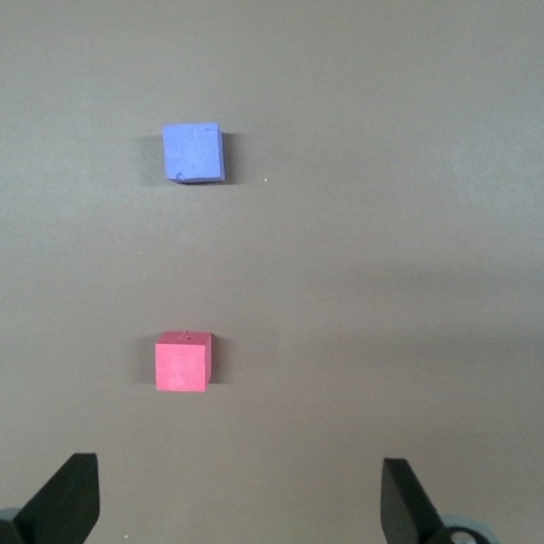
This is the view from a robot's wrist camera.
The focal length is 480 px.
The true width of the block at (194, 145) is 6.4 centimeters.
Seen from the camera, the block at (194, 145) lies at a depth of 53.0 centimeters.
